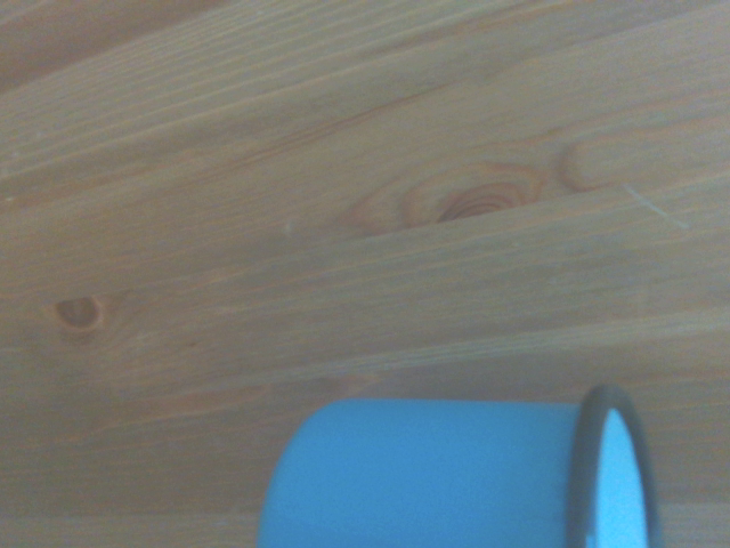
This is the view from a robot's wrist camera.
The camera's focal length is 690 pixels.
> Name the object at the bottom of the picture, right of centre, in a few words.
A mug or cup
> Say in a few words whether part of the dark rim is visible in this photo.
Yes, it is visible.
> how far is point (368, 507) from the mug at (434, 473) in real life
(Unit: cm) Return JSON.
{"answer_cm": 1.6}
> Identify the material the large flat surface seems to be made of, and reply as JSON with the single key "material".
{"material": "wood"}
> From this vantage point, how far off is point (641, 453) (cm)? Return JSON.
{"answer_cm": 19.2}
